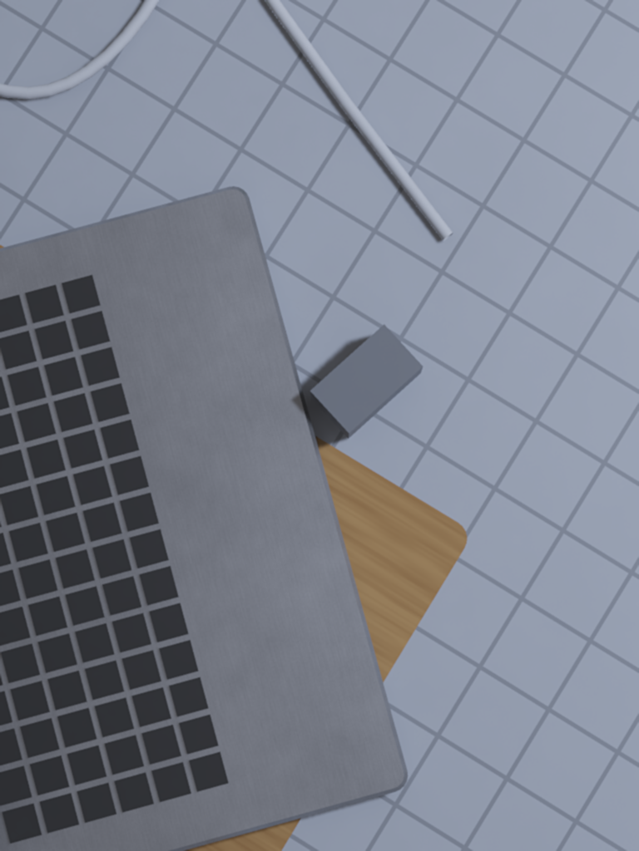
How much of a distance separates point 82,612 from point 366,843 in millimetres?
182

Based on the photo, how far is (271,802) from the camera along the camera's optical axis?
3.879 ft

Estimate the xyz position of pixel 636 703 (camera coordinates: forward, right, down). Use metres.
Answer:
(1.200, 0.158, 0.139)

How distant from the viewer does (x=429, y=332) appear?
1.220m

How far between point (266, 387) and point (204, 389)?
0.031 m

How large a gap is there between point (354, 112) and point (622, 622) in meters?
0.292

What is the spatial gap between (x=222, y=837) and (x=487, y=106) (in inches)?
15.49

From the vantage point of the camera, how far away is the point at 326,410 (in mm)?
1195

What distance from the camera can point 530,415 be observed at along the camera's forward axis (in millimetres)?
1215

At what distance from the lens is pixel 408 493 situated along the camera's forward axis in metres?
1.211

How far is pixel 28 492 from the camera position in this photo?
119.8cm

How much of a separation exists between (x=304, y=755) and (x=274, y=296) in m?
0.230

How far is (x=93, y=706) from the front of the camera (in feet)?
3.895

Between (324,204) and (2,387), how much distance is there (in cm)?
18.8

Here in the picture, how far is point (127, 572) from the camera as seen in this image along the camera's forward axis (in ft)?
3.918

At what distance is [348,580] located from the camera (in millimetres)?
1194

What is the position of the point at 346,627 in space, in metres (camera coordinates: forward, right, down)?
(1.191, 0.013, 0.100)

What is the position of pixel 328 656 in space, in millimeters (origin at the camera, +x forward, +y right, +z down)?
(1190, 4, 114)
